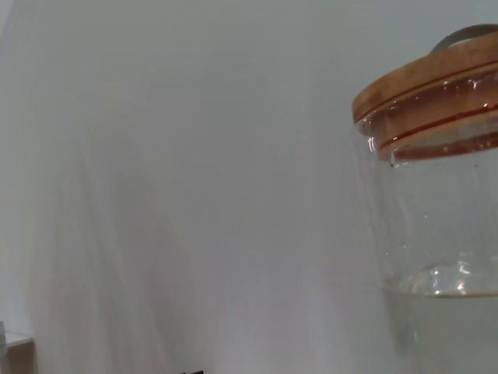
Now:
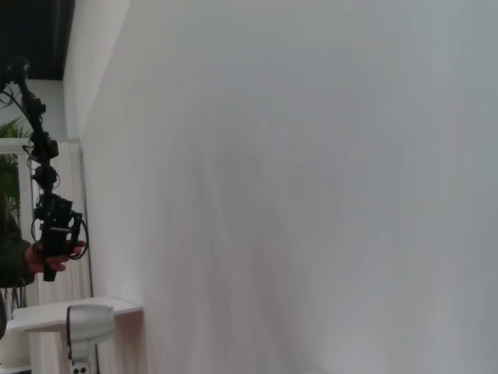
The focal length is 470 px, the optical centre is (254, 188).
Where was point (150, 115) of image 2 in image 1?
[33, 135]
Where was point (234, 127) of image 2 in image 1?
[121, 147]
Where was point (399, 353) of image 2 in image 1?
[278, 349]
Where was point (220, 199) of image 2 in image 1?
[110, 219]
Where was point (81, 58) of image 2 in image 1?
out of view
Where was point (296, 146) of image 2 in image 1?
[181, 165]
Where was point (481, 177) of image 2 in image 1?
[332, 188]
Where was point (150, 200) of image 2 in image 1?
[36, 224]
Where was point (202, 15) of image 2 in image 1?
[84, 36]
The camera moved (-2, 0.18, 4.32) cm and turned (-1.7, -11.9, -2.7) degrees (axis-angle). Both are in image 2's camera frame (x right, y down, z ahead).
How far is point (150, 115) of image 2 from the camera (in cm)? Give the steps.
In image 1: (33, 135)
Lens distortion: small
With the camera's turn undone = (33, 135) rotated by (1.7, 11.9, 2.7) degrees = (145, 118)
Shift in x = 145 - 150 = -5 px, too small to triangulate
Estimated depth ≈ 128.5 cm
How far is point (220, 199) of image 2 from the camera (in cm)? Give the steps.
In image 1: (110, 219)
Lens distortion: small
With the camera's turn undone = (110, 219) rotated by (1.7, 11.9, 2.7) degrees = (211, 200)
Shift in x = 211 - 220 = -9 px, too small to triangulate
Estimated depth ≈ 91.6 cm
